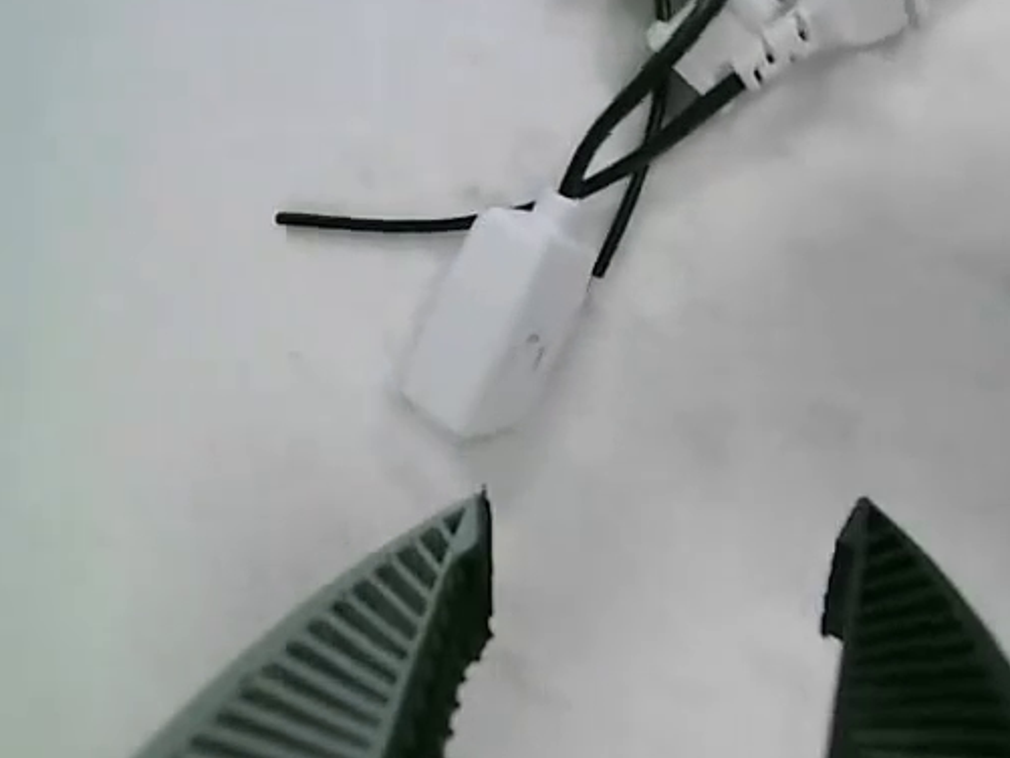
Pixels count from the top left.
Q: What is the longest measurement of the white outlet socket located at (500, 317)? Roughly is fine. Use a full sentence.
A: Measured end to end, the white outlet socket located at (500, 317) is approximately 0.06 m.
Q: Can the hand, opened 0.02 m, get around the white outlet socket located at (500, 317)? Yes or no?
A: No
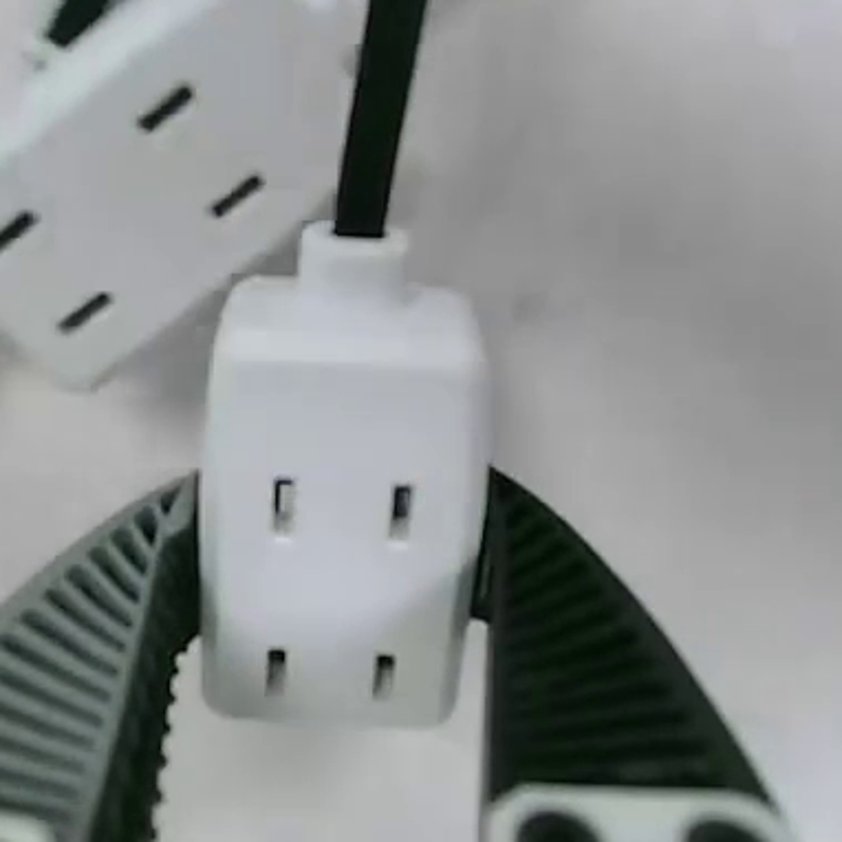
Q: What is the longest measurement of the white outlet block located at (344, 527)? Roughly is fine. Use a full sentence.
A: Measured end to end, the white outlet block located at (344, 527) is approximately 0.05 m.
Q: Can the hand, opened 0.02 m, get around the white outlet block located at (344, 527)? Yes or no?
A: No
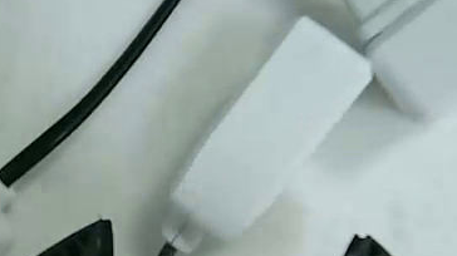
Q: What is the longest measurement of the white plug located at (268, 141)? Roughly is fine. Use a full sentence.
A: Measured end to end, the white plug located at (268, 141) is approximately 0.05 m.
Q: Can the hand, opened 0.03 m, get around the white plug located at (268, 141)? Yes or no?
A: Yes
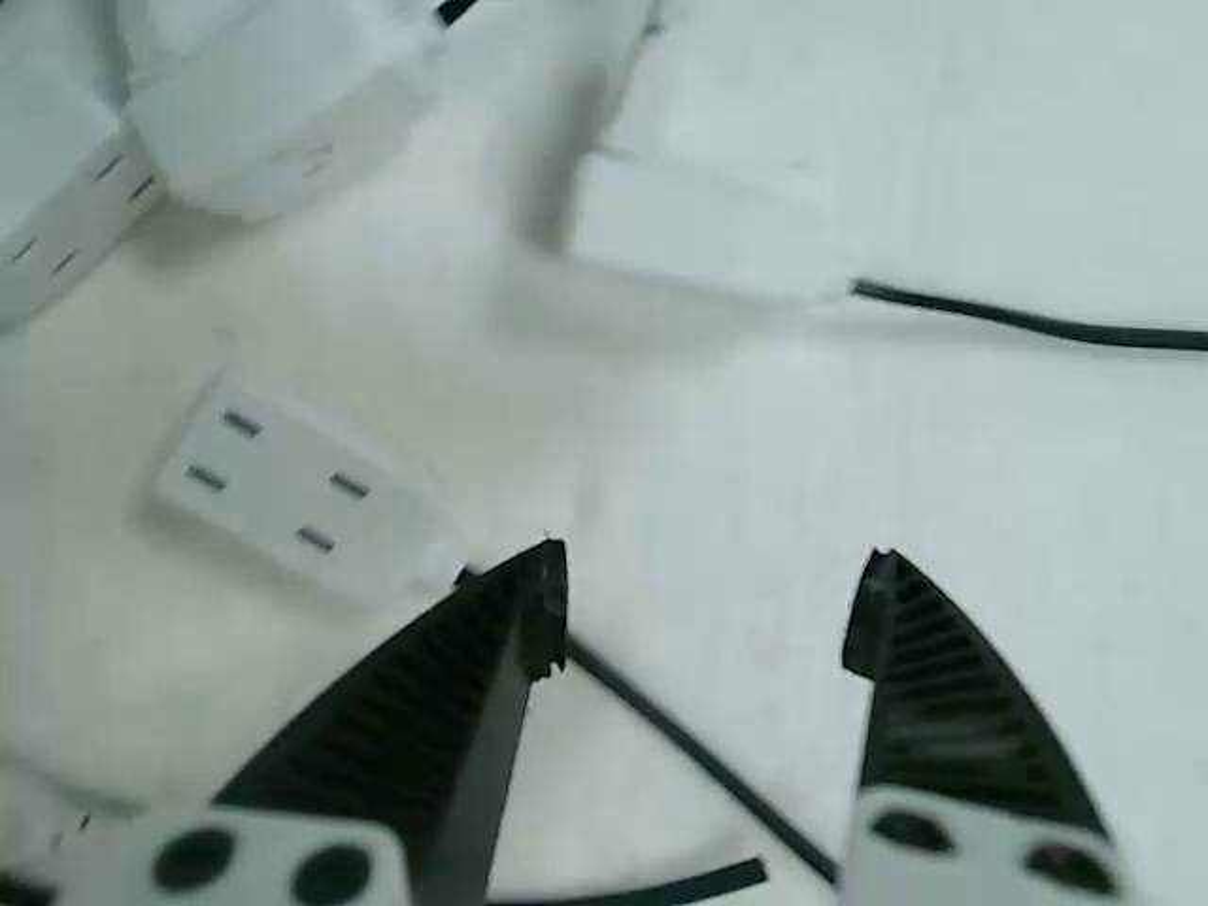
Q: What is the longest measurement of the slotted outlet socket located at (299, 495)? Roughly is fine. Use a full sentence.
A: Measured end to end, the slotted outlet socket located at (299, 495) is approximately 0.06 m.
Q: Can the hand, opened 0.066 m, get around the slotted outlet socket located at (299, 495)? Yes or no?
A: Yes
